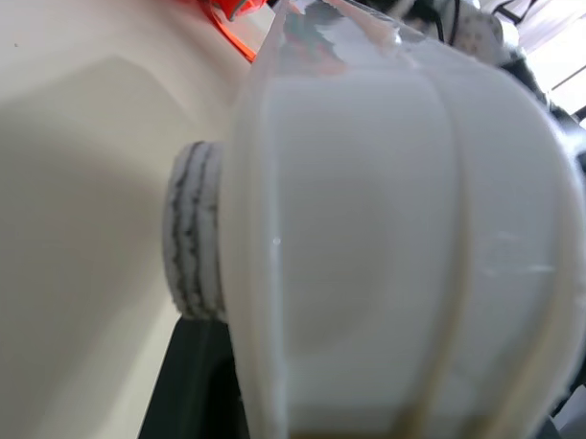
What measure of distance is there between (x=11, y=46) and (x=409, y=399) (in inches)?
8.58

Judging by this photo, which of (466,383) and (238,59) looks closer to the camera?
(466,383)

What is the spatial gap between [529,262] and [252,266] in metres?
0.045

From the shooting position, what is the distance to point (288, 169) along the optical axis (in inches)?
2.42

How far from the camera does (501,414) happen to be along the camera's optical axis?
0.210 ft

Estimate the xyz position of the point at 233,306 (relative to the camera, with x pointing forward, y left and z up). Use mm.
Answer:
(63, 10, -14)

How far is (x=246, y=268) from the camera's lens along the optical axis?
2.42 inches

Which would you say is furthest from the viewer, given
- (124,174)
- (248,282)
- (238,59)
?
(238,59)

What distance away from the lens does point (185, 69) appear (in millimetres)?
271

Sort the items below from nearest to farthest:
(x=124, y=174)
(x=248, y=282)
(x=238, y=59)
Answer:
(x=248, y=282) < (x=124, y=174) < (x=238, y=59)

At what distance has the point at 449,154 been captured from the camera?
2.50 inches

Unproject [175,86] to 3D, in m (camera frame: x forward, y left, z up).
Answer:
(0.250, 0.078, 0.089)

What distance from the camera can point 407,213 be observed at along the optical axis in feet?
0.203

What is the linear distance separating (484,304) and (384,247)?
1.9cm

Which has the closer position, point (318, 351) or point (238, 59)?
point (318, 351)

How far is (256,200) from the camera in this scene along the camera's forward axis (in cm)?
6.1

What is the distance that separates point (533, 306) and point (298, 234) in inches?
1.59

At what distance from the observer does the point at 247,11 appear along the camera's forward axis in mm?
416

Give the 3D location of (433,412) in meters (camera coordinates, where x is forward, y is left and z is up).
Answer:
(0.064, -0.024, -0.033)

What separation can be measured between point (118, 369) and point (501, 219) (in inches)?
5.24

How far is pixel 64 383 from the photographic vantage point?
0.397 feet
